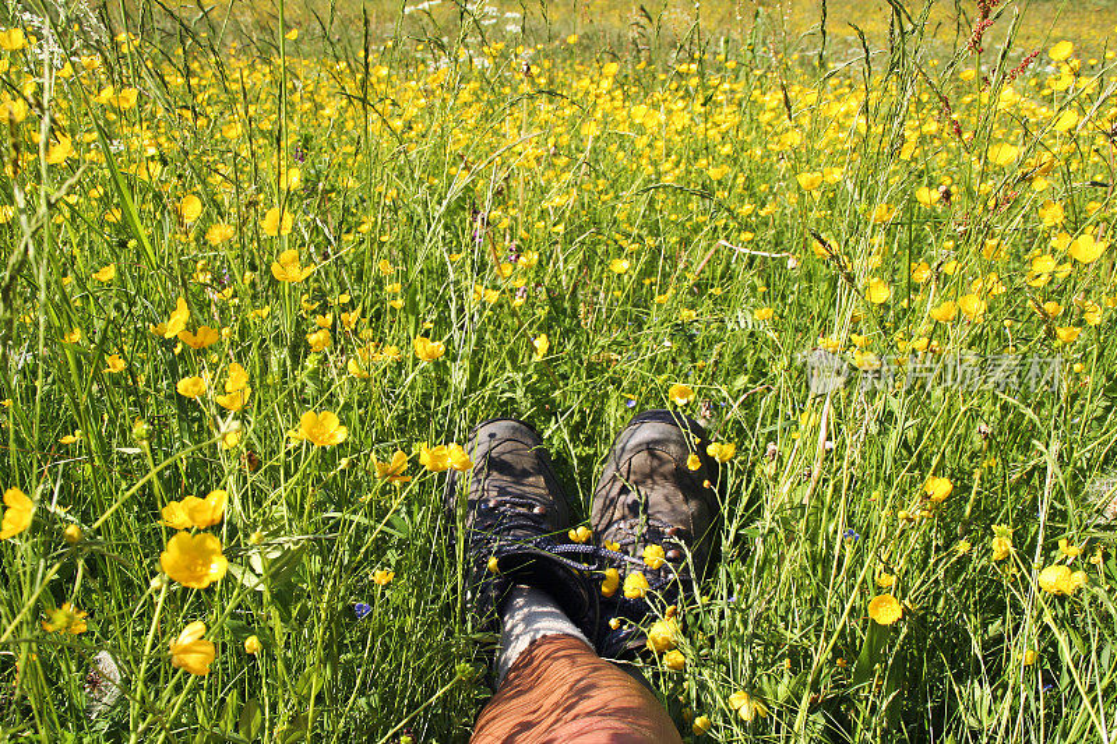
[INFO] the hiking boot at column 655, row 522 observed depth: 842 mm
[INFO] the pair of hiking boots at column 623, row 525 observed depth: 825 mm
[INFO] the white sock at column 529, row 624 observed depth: 711 mm
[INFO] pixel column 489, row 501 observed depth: 838 mm
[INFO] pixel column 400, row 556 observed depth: 645 mm
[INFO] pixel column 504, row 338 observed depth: 925 mm
